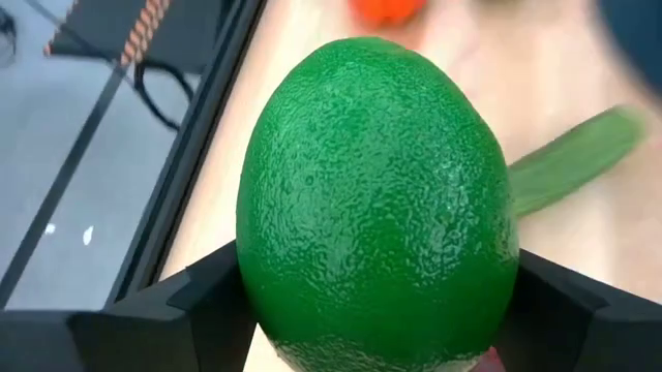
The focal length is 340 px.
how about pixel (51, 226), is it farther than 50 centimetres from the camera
Yes.
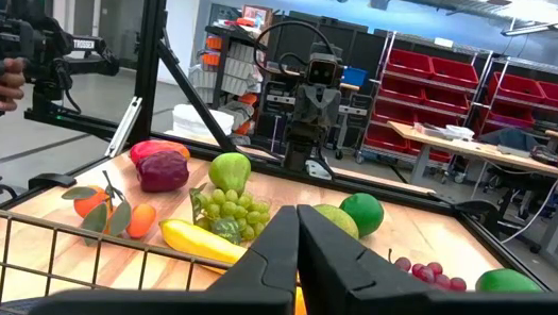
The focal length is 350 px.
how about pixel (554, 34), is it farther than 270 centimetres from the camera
Yes.
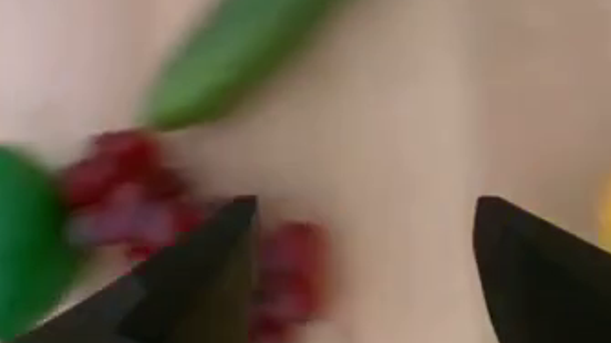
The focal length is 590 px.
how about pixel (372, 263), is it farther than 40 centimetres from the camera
No.
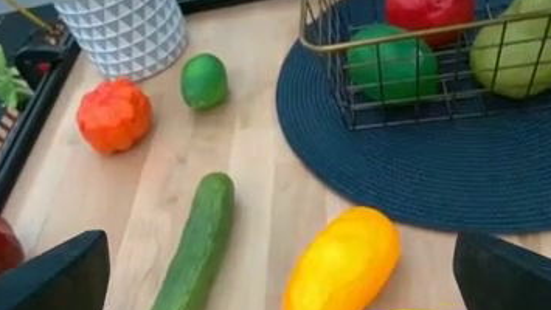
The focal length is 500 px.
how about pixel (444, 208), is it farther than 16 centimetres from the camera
Yes.
